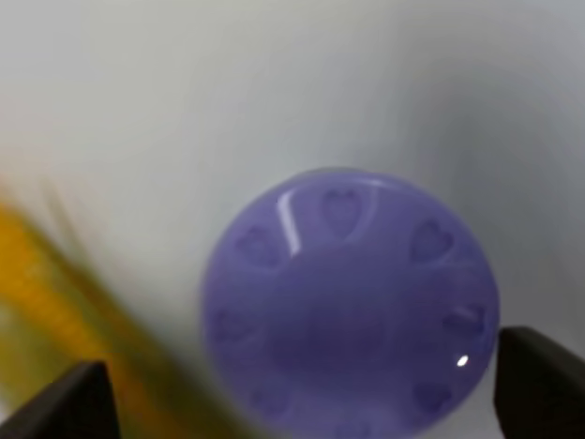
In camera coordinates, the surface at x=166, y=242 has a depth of 7.4 in.
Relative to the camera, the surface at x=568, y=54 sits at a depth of 6.6 in.
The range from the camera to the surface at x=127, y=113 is 7.1 in.
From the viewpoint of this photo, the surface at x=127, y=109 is 7.1 in away.
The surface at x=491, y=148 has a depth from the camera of 6.9 in.
